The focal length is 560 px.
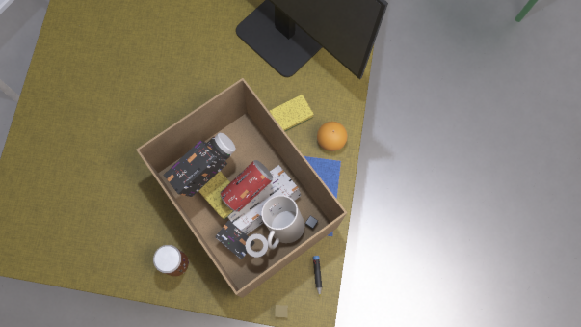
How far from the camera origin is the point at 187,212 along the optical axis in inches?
57.08

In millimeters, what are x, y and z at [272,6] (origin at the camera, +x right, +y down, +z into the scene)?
(-53, -452, 1605)

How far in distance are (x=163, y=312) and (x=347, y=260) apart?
0.692 metres

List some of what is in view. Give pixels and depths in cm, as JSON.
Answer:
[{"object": "mug", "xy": [282, 221], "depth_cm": 143.4}, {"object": "can", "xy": [246, 186], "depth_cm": 131.2}, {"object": "box", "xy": [195, 169], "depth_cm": 124.6}]

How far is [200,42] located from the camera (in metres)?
1.581

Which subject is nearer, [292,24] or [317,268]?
[317,268]

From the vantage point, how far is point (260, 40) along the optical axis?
1.576 metres

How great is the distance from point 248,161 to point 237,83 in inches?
10.01

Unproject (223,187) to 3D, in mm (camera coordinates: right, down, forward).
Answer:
(-170, 60, 1400)

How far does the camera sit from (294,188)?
1408 millimetres

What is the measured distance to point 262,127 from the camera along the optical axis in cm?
147.0

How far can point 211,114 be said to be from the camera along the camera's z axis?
1.371 meters

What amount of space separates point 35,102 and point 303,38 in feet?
2.533

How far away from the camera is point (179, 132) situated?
4.388 feet

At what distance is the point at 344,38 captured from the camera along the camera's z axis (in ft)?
4.237

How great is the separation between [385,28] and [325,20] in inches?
42.60

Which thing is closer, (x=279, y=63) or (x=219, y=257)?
(x=219, y=257)
